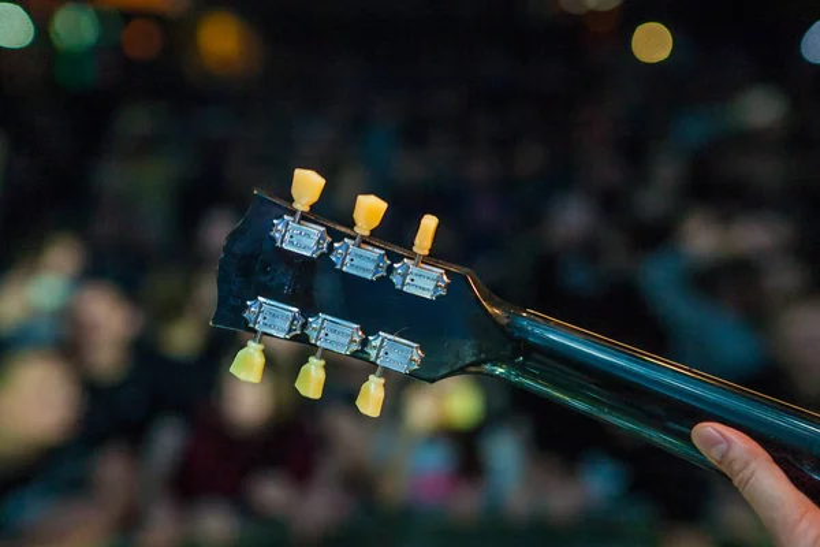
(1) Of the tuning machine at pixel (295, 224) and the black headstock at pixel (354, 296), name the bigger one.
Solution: the black headstock
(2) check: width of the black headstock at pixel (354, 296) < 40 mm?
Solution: no
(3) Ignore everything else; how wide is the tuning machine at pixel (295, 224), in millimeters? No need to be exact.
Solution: 32 mm
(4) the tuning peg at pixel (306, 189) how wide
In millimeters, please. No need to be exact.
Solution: 17 mm
